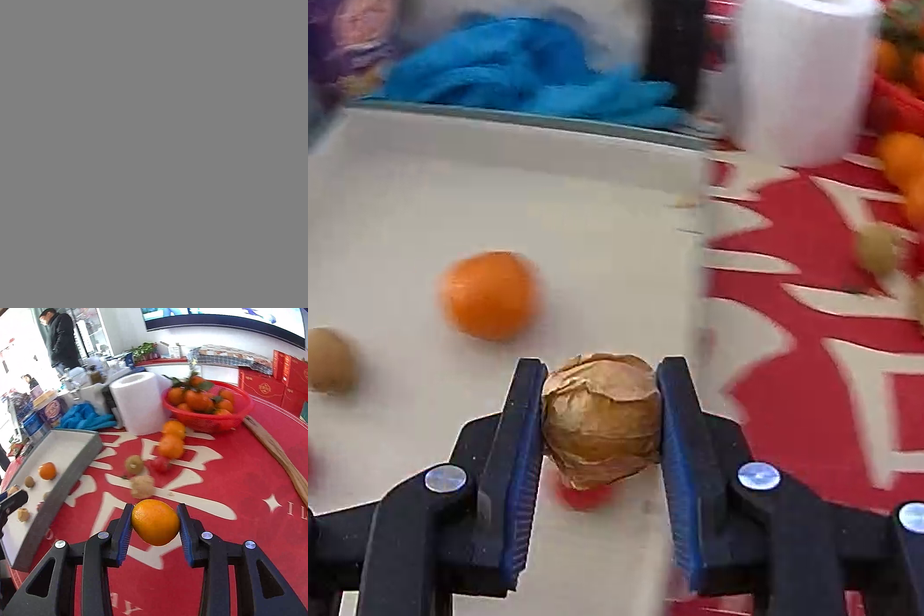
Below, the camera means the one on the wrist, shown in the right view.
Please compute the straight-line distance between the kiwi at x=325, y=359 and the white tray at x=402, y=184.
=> about 12.4 centimetres
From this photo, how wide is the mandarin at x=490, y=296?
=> about 3.7 centimetres
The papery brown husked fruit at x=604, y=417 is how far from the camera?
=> about 10.1 centimetres
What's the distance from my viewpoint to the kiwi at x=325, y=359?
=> about 17.9 centimetres
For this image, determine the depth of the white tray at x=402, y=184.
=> about 27.9 centimetres
